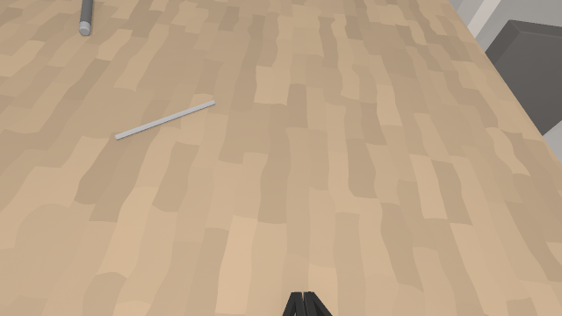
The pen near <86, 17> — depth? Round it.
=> 27 centimeters.
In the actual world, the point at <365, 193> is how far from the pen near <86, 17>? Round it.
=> 29 centimeters.
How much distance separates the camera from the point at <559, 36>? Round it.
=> 99 centimeters.
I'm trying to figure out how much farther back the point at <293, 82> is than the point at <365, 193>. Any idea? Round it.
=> 6 centimeters.
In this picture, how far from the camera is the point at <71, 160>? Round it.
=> 18 centimeters.
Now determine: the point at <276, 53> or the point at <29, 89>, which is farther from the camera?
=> The point at <276, 53>.
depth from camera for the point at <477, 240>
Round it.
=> 18 centimeters.
